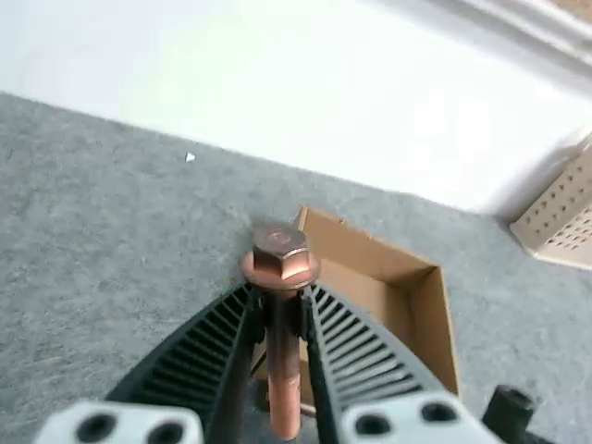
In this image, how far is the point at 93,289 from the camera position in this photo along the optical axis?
308mm

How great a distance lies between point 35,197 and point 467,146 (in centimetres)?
49.2

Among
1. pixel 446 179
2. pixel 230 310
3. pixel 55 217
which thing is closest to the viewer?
pixel 230 310

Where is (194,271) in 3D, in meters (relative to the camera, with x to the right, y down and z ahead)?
(-0.086, 0.042, 0.354)

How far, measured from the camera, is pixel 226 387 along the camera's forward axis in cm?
8.9

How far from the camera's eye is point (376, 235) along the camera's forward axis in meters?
0.49

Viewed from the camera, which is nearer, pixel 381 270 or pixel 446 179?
pixel 381 270

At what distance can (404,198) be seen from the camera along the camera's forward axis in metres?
0.58

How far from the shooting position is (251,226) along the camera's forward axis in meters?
0.42

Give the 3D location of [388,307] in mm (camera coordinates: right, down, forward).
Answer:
(93, 85, 415)

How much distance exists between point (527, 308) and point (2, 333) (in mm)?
534

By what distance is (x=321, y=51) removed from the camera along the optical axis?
428mm

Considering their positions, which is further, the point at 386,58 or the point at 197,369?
the point at 386,58

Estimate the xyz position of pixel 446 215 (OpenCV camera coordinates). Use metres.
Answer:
(0.214, -0.011, 0.595)

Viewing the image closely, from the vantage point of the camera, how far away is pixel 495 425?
192mm

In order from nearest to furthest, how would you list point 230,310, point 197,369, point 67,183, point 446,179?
point 197,369 < point 230,310 < point 67,183 < point 446,179

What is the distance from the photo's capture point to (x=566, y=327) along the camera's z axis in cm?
51.9

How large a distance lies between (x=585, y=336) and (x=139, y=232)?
54.1cm

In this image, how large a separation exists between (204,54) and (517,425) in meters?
0.39

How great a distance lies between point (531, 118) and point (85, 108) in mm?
527

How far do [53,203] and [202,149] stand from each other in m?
0.17

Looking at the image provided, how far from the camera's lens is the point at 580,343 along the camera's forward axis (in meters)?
0.51

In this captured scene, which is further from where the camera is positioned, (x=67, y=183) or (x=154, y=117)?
(x=154, y=117)
